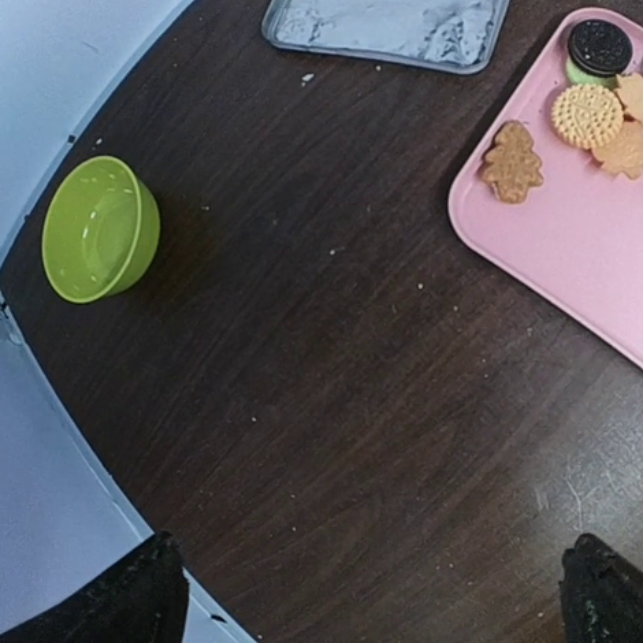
> If the camera had to face the pink tray seen at (635,259) squarely, which way would it rotate, left or right?
Right
> Which half of a mirrored copy of this photo contains the lime-green bowl seen at (100,238), left or right?
Right
> Is it true that the part of the pink tray seen at (635,259) is anywhere but the left half of the image?
Yes
